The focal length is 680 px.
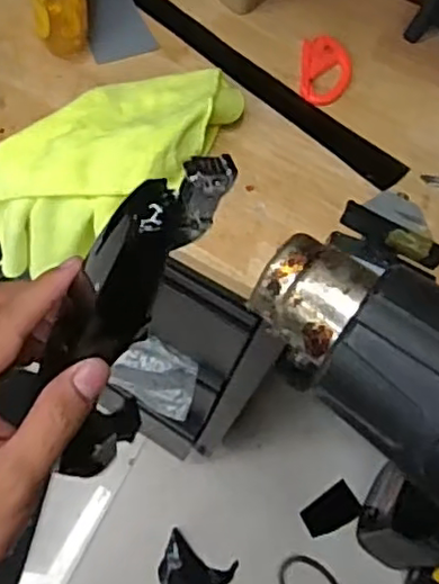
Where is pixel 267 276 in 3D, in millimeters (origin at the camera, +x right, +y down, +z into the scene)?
(16, -7, 241)

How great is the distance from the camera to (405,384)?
21.9 cm

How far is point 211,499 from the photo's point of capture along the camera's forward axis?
1343 mm

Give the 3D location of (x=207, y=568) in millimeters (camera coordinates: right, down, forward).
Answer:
(-28, 466, 1322)

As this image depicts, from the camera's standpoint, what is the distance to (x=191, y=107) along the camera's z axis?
2.156 ft

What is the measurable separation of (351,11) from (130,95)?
307 millimetres

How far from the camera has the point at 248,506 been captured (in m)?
1.337

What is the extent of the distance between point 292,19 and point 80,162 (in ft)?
1.071

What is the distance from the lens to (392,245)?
0.522 metres

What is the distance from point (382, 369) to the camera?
222 millimetres

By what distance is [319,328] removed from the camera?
23.6cm

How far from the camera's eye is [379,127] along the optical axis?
0.749m

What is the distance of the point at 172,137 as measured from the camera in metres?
0.641

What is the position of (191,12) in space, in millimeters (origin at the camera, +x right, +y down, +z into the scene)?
(-31, -338, 769)

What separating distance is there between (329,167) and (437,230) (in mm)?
124

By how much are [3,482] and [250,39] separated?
0.611 m

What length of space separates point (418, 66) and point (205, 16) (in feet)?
0.836
